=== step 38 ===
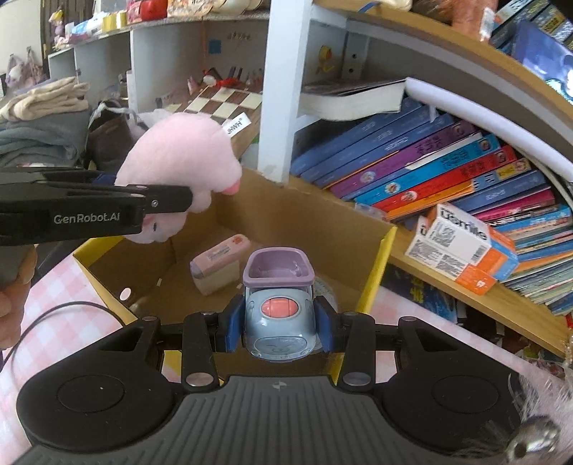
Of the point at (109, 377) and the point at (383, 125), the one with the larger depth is the point at (383, 125).
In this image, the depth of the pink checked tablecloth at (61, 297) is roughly 272 mm.
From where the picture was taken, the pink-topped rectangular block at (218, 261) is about 282 mm away.
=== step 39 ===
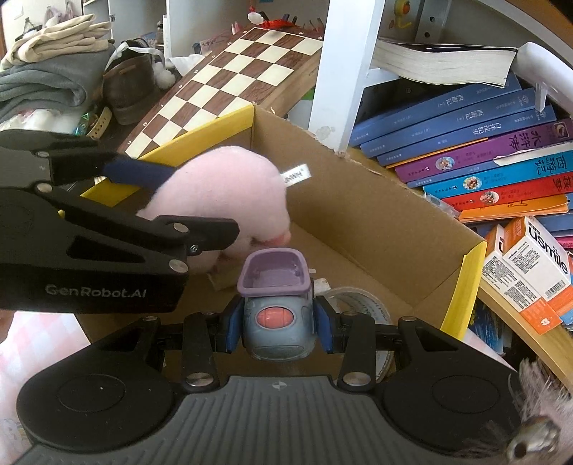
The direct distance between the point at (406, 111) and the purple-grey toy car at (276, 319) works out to 269 mm.
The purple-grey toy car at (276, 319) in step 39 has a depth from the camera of 111 mm.
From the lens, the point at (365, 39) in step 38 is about 390 mm away.
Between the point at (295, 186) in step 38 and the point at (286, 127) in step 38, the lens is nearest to the point at (286, 127) in step 38.
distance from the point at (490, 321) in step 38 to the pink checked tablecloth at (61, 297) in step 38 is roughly 737 mm
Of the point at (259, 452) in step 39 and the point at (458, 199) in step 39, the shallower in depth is the point at (259, 452) in step 39.
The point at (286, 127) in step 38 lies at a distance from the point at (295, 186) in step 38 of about 146 mm.
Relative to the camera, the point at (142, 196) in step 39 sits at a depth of 187 mm.
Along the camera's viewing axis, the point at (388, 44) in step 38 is 378 mm out.
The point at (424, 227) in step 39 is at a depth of 186 mm.
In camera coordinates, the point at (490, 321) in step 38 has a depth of 388 mm.
